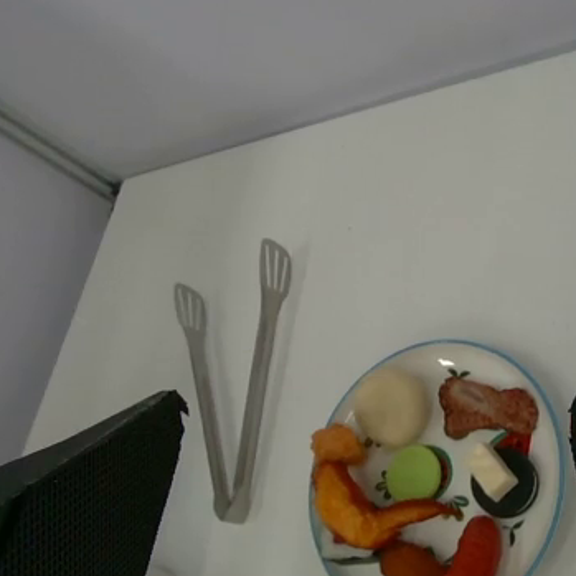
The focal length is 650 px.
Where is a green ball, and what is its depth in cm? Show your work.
Location: (411, 476)
Edges: (412, 446), (412, 497)
Size in pixels = 497 - 446 = 51 px
Real size ≈ 3.7 cm
Depth = focal length × real size / size in pixels = 650 × 3.7 / 51 = 47.2 cm
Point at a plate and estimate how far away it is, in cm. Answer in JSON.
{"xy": [433, 360], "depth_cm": 50.8}
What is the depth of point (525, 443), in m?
0.439
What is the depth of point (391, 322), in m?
0.559
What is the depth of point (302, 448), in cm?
55.6
